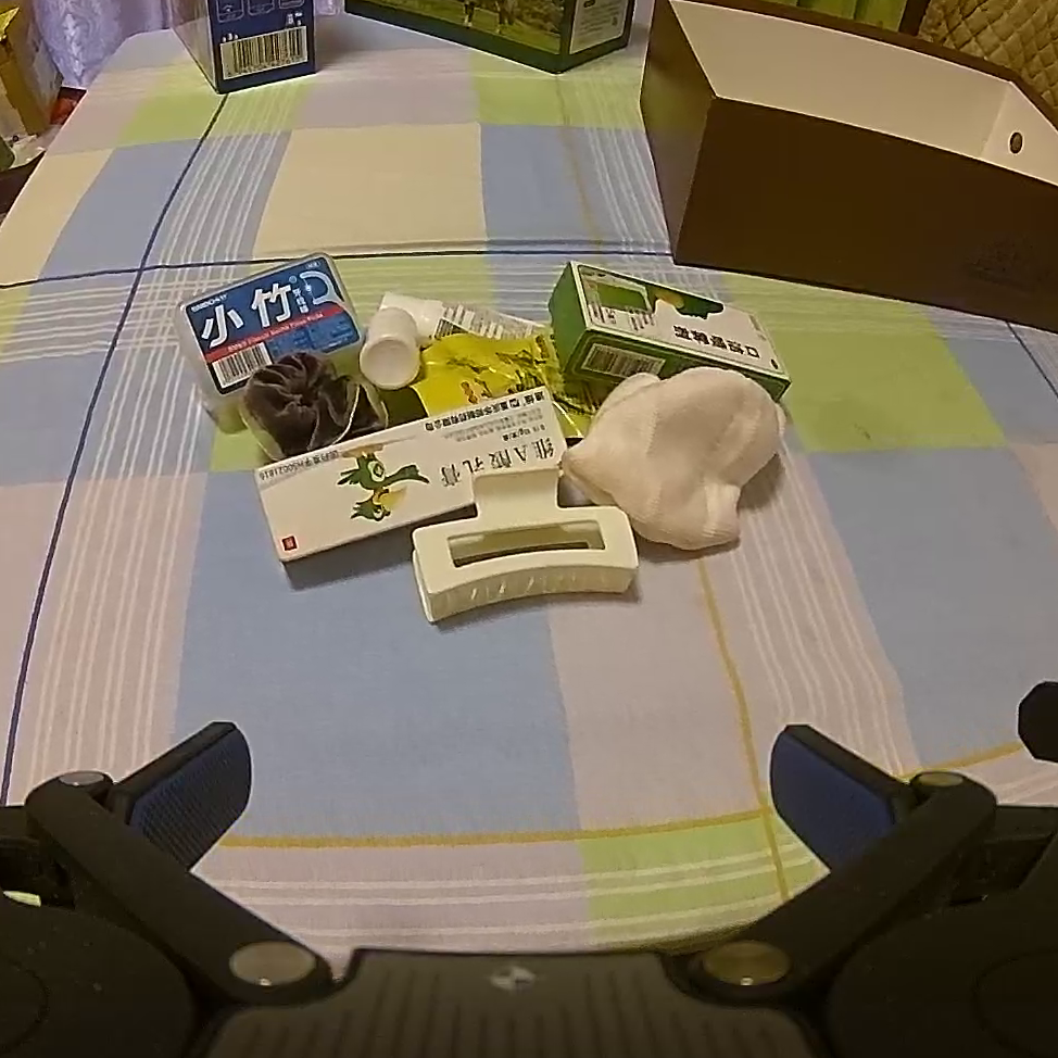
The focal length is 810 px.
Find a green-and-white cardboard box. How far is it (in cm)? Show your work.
Pixel: (664, 337)
Edges: (549, 312), (786, 375)
Size in pixels = sqrt((786 - 549)^2 + (375 - 312)^2) = 245 px
Actual size: about 12.3 cm
Depth = focal length * actual size / size in pixels = 810 * 12.3 / 245 = 40.7 cm
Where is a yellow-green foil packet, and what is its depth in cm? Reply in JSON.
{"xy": [485, 369], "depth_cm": 38.2}
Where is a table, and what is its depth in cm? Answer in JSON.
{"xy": [914, 521], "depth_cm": 37.8}
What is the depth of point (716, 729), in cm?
30.5
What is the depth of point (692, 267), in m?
0.488
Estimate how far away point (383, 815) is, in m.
0.276
